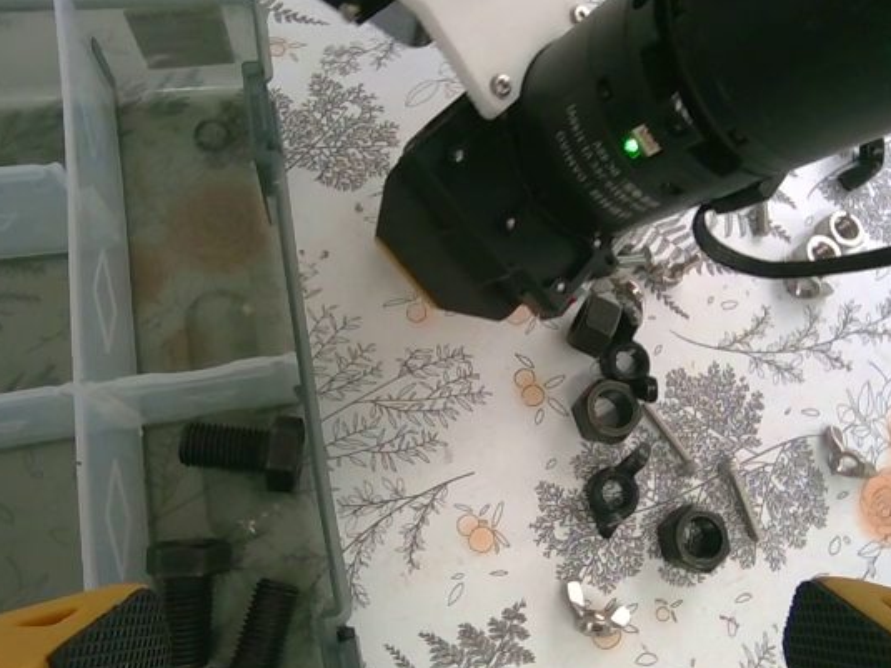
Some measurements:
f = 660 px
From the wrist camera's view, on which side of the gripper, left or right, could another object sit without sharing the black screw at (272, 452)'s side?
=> Right.
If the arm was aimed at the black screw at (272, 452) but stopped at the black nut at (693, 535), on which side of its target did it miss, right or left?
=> Right.
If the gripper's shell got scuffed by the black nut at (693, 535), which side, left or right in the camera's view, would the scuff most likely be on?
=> Right.
